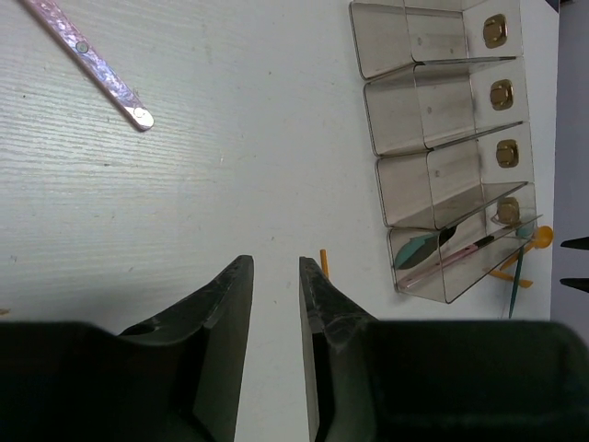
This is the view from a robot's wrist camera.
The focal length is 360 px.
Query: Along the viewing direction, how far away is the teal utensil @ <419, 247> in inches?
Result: about 14.4 in
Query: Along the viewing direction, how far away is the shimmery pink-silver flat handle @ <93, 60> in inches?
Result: about 8.5 in
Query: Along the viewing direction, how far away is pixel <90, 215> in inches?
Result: about 8.8 in
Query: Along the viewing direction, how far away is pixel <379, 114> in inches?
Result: about 14.2 in
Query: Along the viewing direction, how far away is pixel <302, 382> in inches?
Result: about 13.0 in
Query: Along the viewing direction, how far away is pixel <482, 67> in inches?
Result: about 18.1 in
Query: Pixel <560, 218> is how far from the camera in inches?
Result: about 29.6 in
